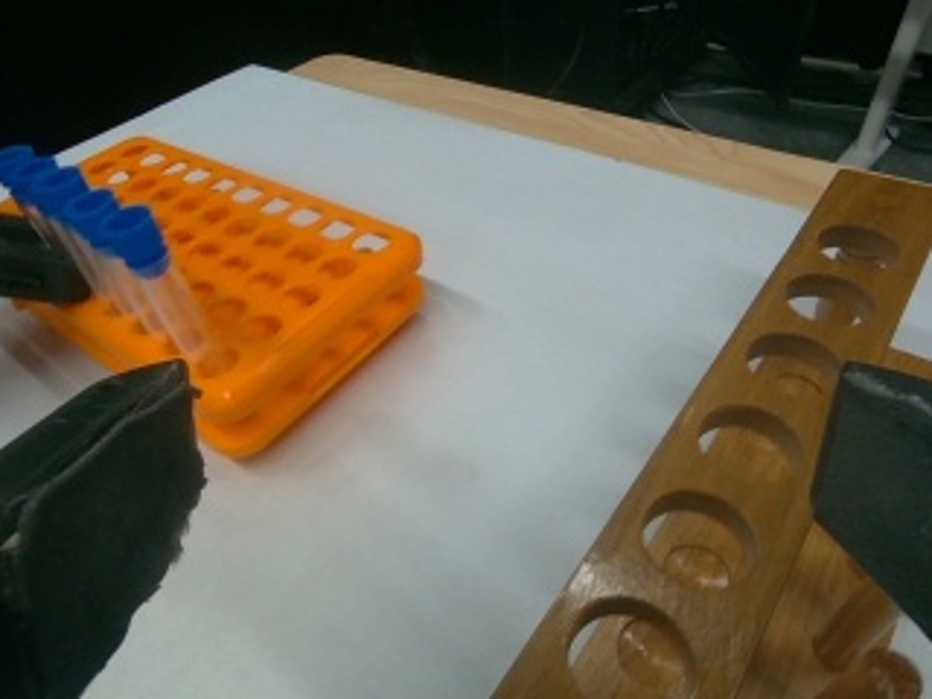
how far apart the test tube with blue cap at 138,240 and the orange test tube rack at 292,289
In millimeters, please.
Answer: 85 millimeters
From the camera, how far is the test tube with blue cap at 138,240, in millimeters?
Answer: 192 millimeters
